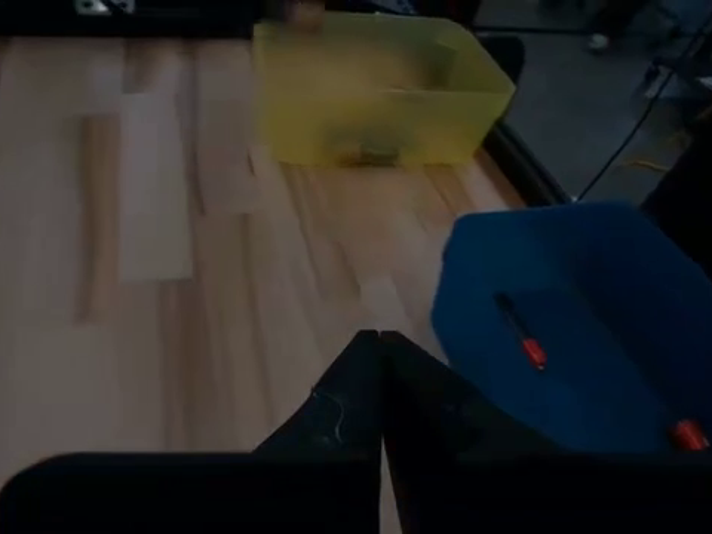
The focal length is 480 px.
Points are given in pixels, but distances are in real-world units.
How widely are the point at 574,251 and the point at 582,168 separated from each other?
1.880 m

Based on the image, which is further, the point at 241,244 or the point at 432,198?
the point at 432,198

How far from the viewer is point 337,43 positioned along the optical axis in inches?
16.83

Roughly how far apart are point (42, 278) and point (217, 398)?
0.406 ft

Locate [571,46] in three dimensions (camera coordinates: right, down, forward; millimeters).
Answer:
(1241, -1271, 2831)

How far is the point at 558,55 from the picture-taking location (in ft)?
8.874

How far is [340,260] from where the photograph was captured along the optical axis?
304mm

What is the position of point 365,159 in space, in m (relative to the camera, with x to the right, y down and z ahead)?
(0.007, -0.082, 0.369)

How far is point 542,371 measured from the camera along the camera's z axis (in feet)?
0.897

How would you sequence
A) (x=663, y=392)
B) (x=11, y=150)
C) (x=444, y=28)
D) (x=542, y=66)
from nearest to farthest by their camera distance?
(x=663, y=392) < (x=11, y=150) < (x=444, y=28) < (x=542, y=66)

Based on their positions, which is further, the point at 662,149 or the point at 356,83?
the point at 662,149

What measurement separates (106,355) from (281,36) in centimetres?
30.6

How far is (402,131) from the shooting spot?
357 mm

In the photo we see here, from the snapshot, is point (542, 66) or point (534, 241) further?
point (542, 66)

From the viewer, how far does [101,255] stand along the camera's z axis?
272 millimetres

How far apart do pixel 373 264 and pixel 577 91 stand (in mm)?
2551

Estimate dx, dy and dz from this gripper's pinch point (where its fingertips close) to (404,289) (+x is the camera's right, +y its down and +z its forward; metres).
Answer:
(0.025, -0.005, 0.188)

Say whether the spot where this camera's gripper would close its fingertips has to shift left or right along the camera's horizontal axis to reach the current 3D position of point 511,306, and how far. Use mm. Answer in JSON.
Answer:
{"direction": "right", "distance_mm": 90}

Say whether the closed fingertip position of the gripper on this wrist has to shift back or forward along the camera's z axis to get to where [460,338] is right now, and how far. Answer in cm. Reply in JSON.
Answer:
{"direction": "forward", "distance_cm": 14.4}

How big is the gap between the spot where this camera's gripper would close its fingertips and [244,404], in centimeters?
14.2

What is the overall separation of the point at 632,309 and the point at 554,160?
185.6 centimetres

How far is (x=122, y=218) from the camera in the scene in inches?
11.55

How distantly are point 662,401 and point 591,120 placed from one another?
7.574 feet

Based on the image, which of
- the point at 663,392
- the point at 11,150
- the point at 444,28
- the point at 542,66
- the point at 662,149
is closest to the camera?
the point at 663,392

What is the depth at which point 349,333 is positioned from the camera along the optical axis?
0.269m

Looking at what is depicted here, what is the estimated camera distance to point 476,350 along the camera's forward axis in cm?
23.9

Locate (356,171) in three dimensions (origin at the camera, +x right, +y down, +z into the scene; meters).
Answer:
(0.000, -0.073, 0.367)
